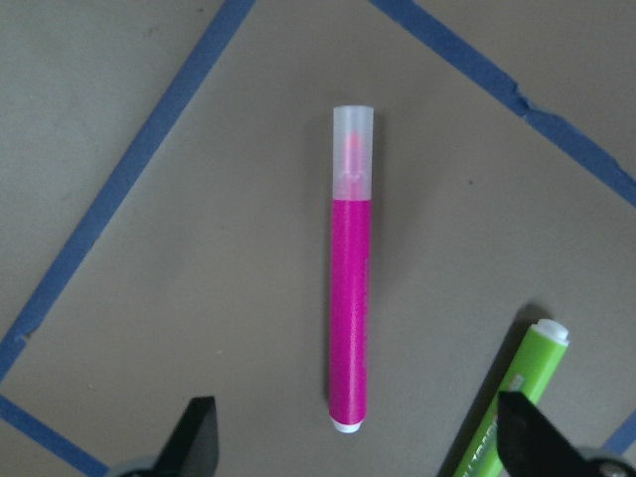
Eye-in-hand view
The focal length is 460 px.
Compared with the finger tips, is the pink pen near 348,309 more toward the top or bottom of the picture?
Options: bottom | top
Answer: top
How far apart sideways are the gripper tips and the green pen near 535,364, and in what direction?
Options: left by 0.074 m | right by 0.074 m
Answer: right by 0.074 m
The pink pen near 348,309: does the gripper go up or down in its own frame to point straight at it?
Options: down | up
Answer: up
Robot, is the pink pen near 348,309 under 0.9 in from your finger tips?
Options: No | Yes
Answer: No
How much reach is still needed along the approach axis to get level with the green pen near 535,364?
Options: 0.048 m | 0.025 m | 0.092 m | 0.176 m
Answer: 0.025 m
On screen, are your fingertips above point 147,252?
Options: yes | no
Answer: no
